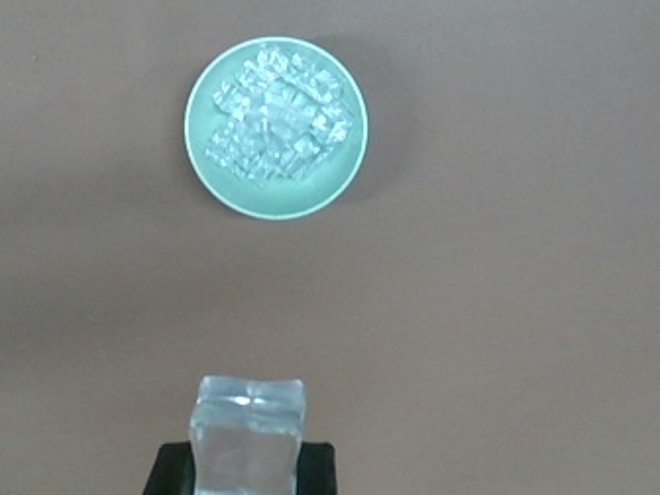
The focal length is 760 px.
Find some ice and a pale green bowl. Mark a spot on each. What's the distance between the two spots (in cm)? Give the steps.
Ice: at (244, 421), depth ≈ 15.7 cm
Pale green bowl: at (283, 199), depth ≈ 58.7 cm
Gap across the image ≈ 5.0 cm
Depth gap = 58.7 − 15.7 = 43.0 cm
Straight-line distance = √(gap across the image² + depth gap²) = √(5.0² + 43.0²) = 43.3 cm
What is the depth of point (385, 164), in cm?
61.2
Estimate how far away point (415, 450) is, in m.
0.667
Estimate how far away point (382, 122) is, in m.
0.605
